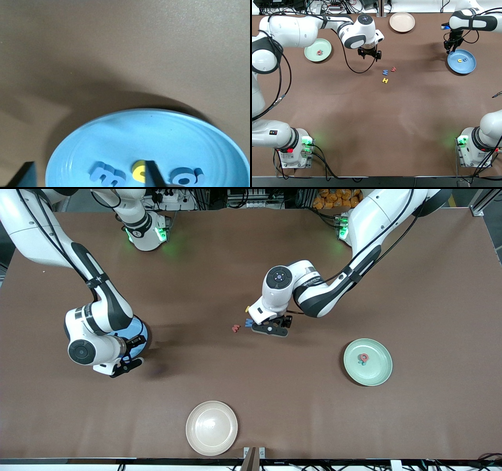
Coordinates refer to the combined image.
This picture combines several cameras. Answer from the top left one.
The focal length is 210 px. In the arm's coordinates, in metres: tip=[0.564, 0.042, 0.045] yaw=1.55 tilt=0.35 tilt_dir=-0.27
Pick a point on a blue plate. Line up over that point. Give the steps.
Blue plate: pixel (159, 138)
Spot straight below the gripper: (96, 133)
Error right in the picture ≈ 0.059 m
Error up in the picture ≈ -0.006 m
Picture right, in the arm's axes = (cos(yaw), sin(yaw)) = (cos(1.55), sin(1.55)) = (0.021, 1.000)
Picture up, in the arm's axes = (-sin(yaw), cos(yaw)) = (-1.000, 0.021)
Move = error right · picture right + error up · picture up = 0.059 · (0.021, 1.000) + (-0.006) · (-1.000, 0.021) = (0.007, 0.059) m
Goal = tip + move = (0.564, 0.042) + (0.007, 0.059) = (0.571, 0.101) m
Distance to move = √(0.007² + 0.059²) = 0.059 m
Lined up already (within 0.02 m)? 0.059 ≥ 0.02, so no
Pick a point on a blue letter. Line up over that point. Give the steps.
Blue letter: pixel (107, 175)
Spot straight below the gripper: (96, 133)
Error right in the picture ≈ 0.011 m
Error up in the picture ≈ -0.053 m
Picture right, in the arm's axes = (cos(yaw), sin(yaw)) = (cos(1.55), sin(1.55)) = (0.021, 1.000)
Picture up, in the arm's axes = (-sin(yaw), cos(yaw)) = (-1.000, 0.021)
Move = error right · picture right + error up · picture up = 0.011 · (0.021, 1.000) + (-0.053) · (-1.000, 0.021) = (0.053, 0.010) m
Goal = tip + move = (0.564, 0.042) + (0.053, 0.010) = (0.617, 0.052) m
Distance to move = √(0.053² + 0.010²) = 0.054 m
Lined up already (within 0.02 m)? 0.054 ≥ 0.02, so no
